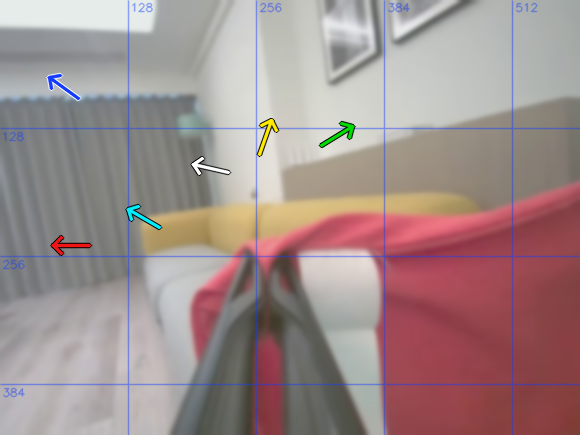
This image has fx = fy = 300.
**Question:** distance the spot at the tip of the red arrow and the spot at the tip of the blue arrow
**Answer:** 1.8 metres.

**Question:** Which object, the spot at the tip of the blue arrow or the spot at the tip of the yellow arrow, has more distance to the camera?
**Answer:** The spot at the tip of the blue arrow.

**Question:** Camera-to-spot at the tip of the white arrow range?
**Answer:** 3.7 metres.

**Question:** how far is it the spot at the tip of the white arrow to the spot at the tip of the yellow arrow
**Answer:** 1.9 metres.

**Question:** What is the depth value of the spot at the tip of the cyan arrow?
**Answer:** 3.3 metres.

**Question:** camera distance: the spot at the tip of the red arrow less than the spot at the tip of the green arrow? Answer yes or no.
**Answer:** No.

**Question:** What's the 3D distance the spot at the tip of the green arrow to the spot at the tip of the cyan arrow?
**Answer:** 2.7 metres.

